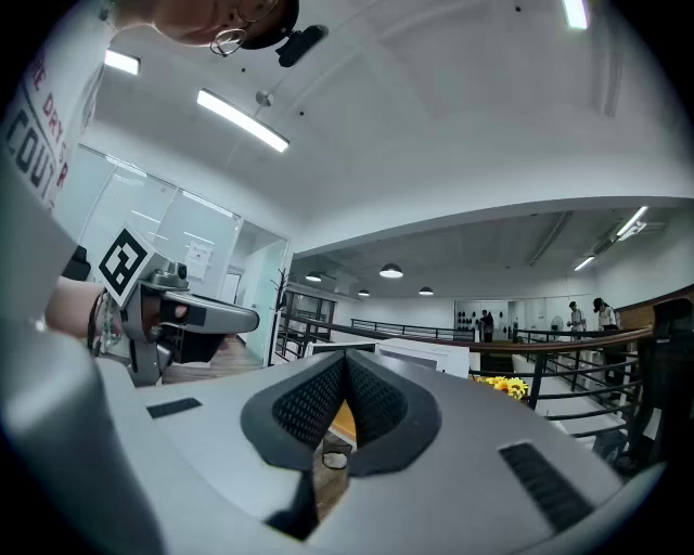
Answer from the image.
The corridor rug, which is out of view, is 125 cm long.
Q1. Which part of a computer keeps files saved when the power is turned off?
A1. The storage drive

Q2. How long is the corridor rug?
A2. 125 cm

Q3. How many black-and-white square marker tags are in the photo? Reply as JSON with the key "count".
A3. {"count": 1}

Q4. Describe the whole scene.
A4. This is a wide fisheye view from a gripper inside a bright, white-walled indoor space with glass partitions on the left and dark railings on the right. A person in a white shirt with printed lettering leans in from the left, near another gripper-like device. A few other people can be seen in the background.

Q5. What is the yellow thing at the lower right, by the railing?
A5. Yellow flowers

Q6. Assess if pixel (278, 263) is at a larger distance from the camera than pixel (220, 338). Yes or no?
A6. yes

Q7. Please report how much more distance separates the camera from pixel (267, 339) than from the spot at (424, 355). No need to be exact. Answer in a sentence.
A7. Along the depth axis, pixel (267, 339) lies beyond the spot at (424, 355) by 6 feet.

